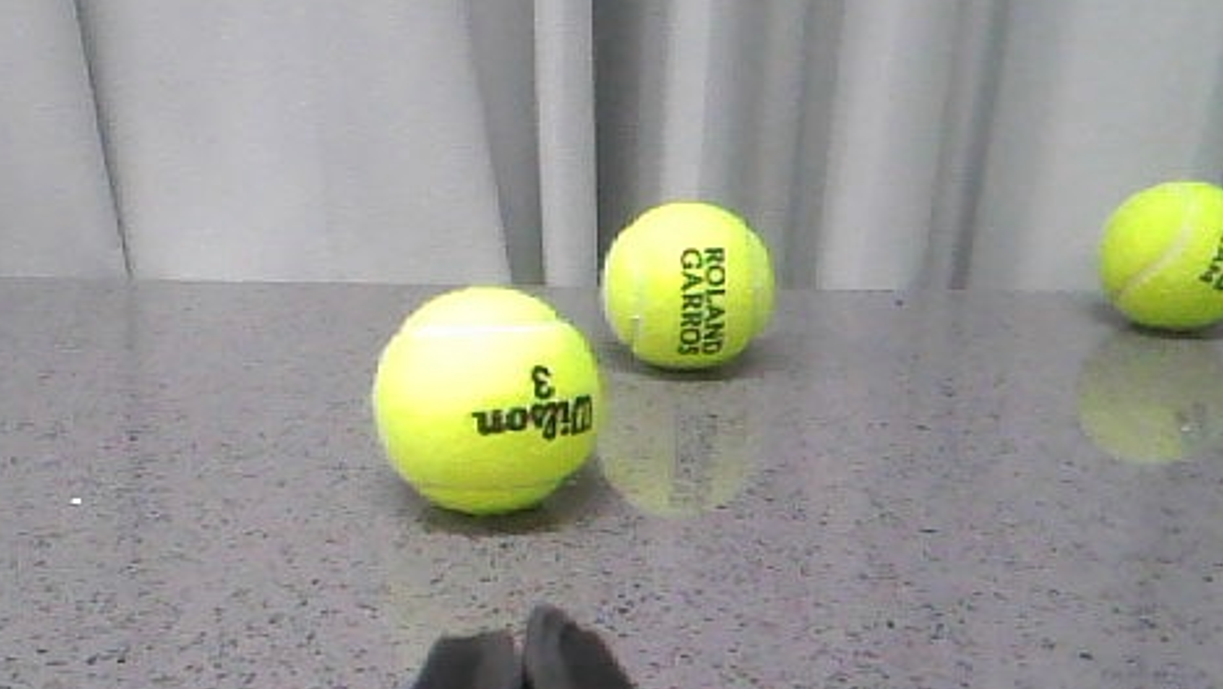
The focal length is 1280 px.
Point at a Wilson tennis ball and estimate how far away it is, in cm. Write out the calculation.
Position in the image: (488, 384)
Opposite edges: (374, 400), (598, 400)
Size in pixels = 598 - 374 = 224 px
Actual size ≈ 6.5 cm
Depth = focal length · actual size / size in pixels = 1280 · 6.5 / 224 = 37.1 cm
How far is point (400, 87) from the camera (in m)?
0.62
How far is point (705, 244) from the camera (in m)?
0.49
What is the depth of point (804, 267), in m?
0.66
